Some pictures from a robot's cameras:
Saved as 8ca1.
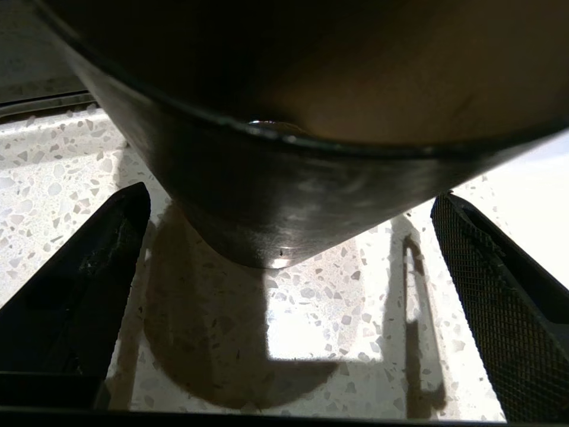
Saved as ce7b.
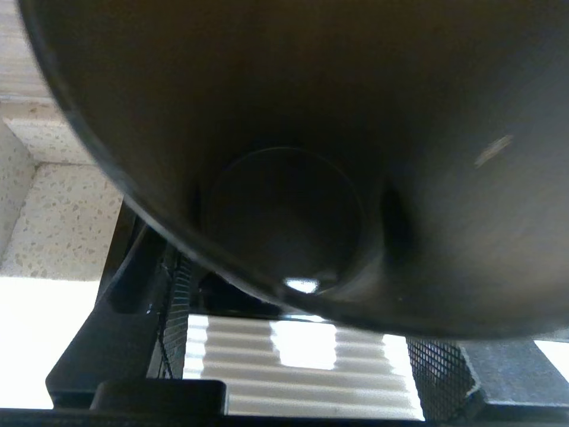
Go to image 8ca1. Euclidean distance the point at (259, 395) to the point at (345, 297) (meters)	0.05
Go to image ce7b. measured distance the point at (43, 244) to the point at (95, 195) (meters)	0.04
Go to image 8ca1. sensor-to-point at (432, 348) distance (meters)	0.14
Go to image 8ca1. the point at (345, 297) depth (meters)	0.14
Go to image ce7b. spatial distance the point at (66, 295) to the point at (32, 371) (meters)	0.04
